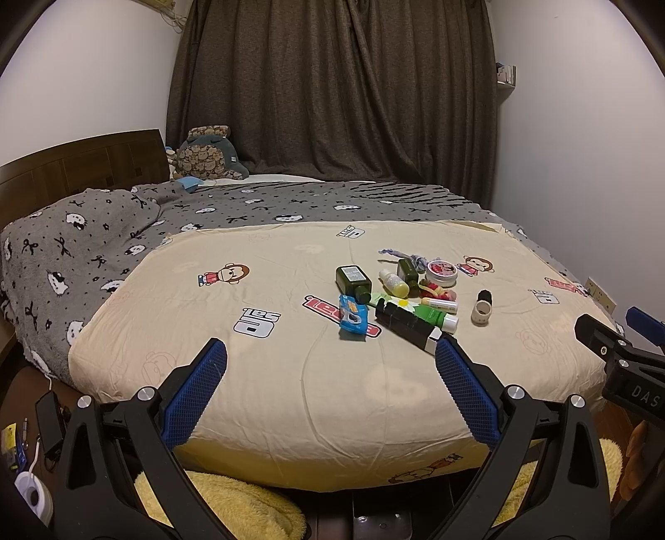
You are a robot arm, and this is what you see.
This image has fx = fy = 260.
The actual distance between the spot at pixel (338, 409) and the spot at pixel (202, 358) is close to 0.24 m.
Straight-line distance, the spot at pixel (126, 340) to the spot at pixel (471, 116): 2.21 m.
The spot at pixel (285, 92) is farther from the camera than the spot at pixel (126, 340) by 1.12 m.
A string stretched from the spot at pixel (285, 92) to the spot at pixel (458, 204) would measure 1.34 m.
